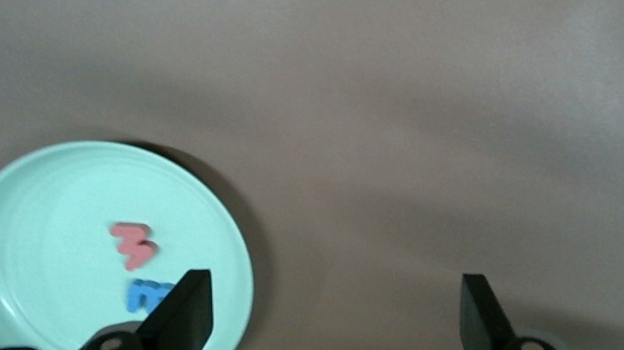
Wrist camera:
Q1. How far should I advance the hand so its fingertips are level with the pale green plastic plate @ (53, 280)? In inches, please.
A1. The remaining forward travel before the fingers are even with the pale green plastic plate @ (53, 280) is 6.9 in.

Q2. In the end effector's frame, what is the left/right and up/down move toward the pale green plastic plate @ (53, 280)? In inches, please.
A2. The in-plane displacement from the gripper axis to the pale green plastic plate @ (53, 280) amounts to 8.7 in left and 2.8 in down.

